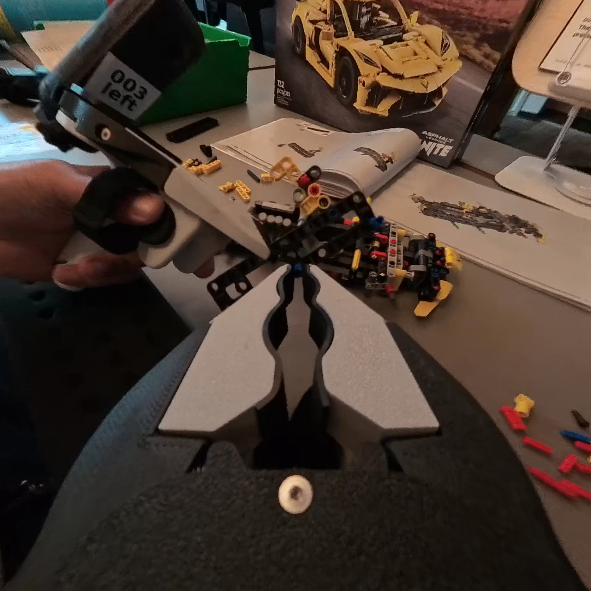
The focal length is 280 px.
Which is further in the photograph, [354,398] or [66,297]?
[66,297]

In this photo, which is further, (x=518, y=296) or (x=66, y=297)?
(x=518, y=296)

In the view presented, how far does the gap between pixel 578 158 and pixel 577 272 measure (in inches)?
109.57

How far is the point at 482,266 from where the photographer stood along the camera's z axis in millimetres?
305

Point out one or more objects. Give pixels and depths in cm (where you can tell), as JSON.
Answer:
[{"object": "small blue pin", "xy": [297, 267]}, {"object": "half-built car", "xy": [398, 253], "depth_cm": 28.4}]

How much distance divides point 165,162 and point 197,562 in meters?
0.16

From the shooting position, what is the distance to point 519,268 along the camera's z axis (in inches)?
11.91

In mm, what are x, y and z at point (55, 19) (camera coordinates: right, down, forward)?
(-625, -721, 767)

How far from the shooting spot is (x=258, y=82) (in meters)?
0.71

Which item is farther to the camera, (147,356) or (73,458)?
(147,356)

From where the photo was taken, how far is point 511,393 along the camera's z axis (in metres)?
0.21

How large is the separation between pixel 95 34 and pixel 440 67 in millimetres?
423

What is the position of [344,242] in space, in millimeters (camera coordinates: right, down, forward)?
(27, -29, 157)

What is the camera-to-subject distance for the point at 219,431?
0.06 metres

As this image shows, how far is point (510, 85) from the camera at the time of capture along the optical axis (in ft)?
6.18

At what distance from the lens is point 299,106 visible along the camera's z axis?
57.0 centimetres

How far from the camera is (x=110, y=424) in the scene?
0.214ft

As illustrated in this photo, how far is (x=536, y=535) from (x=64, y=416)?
0.21 m
